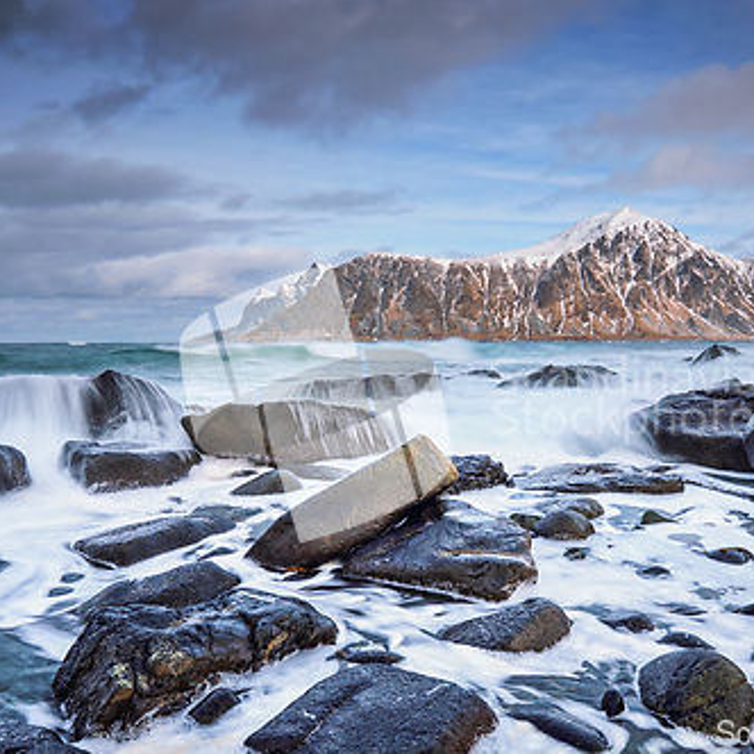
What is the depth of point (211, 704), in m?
2.18
